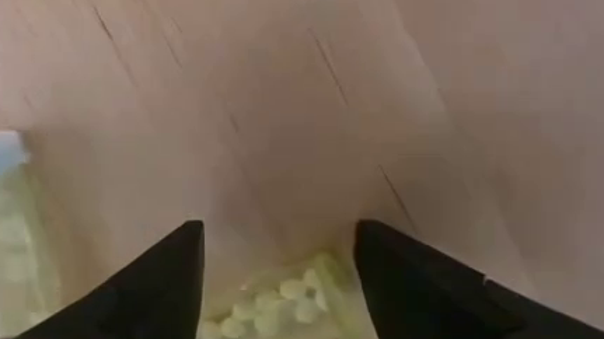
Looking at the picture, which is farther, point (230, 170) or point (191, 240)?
point (230, 170)

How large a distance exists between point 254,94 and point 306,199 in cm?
2.8

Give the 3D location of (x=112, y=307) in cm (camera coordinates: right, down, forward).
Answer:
(-2.7, 1.9, 6.2)

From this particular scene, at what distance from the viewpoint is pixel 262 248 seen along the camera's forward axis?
11.5 cm

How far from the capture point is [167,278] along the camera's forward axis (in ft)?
0.236

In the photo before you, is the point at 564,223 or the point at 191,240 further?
the point at 564,223

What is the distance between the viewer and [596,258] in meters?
0.112

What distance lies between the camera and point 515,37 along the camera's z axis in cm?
9.8

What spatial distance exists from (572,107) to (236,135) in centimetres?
7.2

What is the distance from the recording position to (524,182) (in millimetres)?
107

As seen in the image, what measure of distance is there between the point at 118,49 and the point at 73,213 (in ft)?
0.148

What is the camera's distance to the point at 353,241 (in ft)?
0.370

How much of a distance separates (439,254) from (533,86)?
43mm

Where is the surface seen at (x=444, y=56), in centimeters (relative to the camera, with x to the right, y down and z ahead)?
(3.0, -2.4, 10.0)

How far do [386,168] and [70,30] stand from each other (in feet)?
0.263

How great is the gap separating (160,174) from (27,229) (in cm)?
4.0

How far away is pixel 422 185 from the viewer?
0.355ft

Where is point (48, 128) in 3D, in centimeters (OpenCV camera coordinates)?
(-6.4, -1.0, 10.7)

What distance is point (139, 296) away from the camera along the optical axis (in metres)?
0.065

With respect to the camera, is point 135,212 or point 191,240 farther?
point 135,212

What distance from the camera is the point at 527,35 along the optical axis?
98mm
